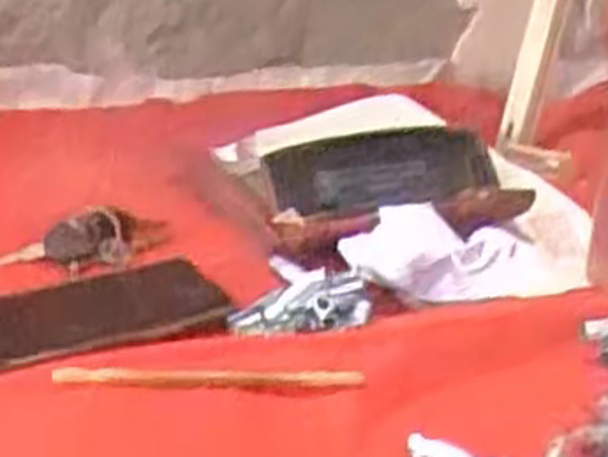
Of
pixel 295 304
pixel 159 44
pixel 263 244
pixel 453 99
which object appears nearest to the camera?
pixel 295 304

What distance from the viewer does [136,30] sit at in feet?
2.854

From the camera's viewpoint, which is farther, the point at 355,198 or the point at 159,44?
the point at 159,44

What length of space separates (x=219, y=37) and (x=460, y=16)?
204 millimetres

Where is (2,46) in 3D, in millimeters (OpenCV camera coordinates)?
(-244, -147, 904)

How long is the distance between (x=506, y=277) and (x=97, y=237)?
0.245m

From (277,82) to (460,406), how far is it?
382 millimetres

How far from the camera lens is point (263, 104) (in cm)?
86.2

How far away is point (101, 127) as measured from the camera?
0.813 m

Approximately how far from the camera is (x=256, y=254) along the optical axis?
0.709 metres

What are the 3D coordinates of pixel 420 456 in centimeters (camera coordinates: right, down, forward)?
(5.2, 10.1, 50.0)

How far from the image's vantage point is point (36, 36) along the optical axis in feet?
2.933

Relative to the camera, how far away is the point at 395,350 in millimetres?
556

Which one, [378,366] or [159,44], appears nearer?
[378,366]

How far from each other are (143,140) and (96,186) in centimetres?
4.9

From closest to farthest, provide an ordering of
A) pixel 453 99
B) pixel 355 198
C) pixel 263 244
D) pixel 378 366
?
pixel 378 366 < pixel 263 244 < pixel 355 198 < pixel 453 99

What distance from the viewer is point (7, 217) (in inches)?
32.31

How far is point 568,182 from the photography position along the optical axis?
2.733ft

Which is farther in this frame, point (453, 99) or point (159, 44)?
point (453, 99)

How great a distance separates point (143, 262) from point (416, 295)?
172 mm

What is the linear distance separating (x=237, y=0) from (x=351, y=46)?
0.113 m

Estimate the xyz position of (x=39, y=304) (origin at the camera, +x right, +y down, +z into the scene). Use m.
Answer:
(-0.146, 0.042, 0.618)

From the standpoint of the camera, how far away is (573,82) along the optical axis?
1019mm
